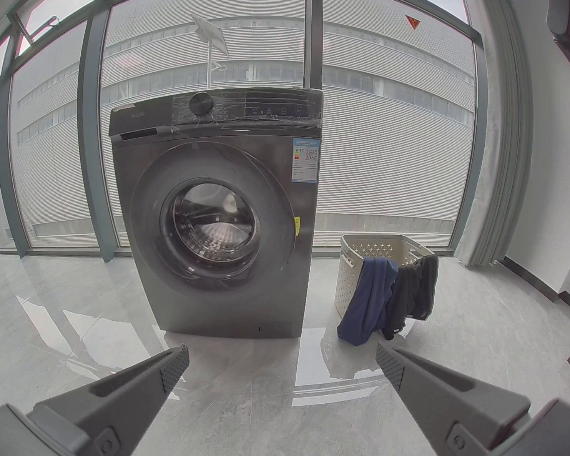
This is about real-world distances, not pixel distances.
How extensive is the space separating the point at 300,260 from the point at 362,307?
0.30 meters

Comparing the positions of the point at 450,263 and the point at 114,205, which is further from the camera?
the point at 450,263

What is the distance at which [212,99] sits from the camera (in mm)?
425

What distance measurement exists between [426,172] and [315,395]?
1.62 metres

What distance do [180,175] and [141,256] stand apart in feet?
1.01

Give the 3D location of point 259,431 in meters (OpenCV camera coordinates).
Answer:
(-0.066, 0.559, 0.385)

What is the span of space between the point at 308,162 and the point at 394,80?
1242 mm

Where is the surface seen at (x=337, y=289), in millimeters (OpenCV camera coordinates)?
(246, 284, 892)

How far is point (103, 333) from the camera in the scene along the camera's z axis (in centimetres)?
61.0

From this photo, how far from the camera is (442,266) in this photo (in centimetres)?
133.3

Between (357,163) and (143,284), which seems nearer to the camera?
(143,284)

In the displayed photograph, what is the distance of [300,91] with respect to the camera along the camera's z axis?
0.44 m

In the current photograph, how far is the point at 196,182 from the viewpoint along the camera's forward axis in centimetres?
50.0

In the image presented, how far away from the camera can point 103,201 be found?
1142 mm

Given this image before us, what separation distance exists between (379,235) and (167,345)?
1049 mm

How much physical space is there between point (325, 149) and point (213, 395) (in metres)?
1.37

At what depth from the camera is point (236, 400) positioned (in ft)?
1.55

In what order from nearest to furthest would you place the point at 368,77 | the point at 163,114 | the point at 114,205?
the point at 163,114 → the point at 368,77 → the point at 114,205

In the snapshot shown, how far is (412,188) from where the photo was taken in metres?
1.38

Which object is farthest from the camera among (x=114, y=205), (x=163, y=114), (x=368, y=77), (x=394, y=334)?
(x=114, y=205)

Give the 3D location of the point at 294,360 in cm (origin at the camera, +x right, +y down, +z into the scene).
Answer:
(3.6, 47.5, 63.0)

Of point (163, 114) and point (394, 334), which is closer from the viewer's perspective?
point (163, 114)

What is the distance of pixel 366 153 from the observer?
127.2 centimetres
